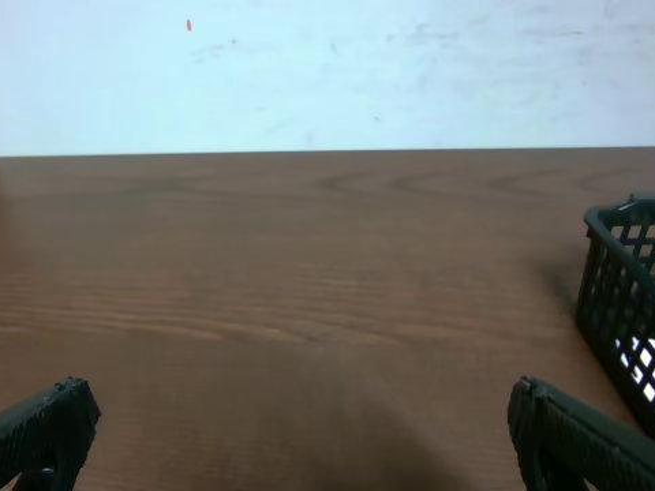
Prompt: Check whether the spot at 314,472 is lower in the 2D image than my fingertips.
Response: yes

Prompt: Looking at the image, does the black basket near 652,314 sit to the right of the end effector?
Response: yes

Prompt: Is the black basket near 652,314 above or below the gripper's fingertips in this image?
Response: above

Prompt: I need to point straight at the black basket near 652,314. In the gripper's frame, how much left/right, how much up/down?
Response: right by 7.7 inches and down by 2.6 inches

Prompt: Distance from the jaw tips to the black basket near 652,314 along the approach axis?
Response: roughly 5.1 inches

